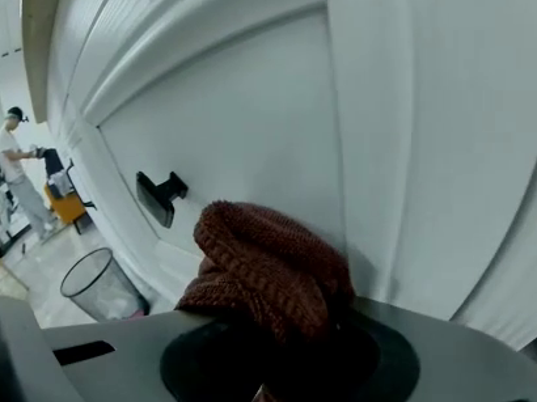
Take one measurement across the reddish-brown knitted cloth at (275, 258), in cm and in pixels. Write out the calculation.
Actual size ≈ 3.8 cm
Endpoints: (254, 319), (289, 219)
Size in pixels = √((289 − 254)² + (319 − 219)²) = 106 px
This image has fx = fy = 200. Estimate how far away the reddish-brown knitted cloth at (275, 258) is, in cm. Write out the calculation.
Distance from the camera = focal length × actual size ÷ size in pixels = 200 × 3.8 ÷ 106 = 7.2 cm
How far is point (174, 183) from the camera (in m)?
0.098
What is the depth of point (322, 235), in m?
0.072
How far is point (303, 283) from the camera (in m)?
0.066
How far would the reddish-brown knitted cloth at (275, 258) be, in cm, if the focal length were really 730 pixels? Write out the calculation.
Distance from the camera = focal length × actual size ÷ size in pixels = 730 × 3.8 ÷ 106 = 26.2 cm
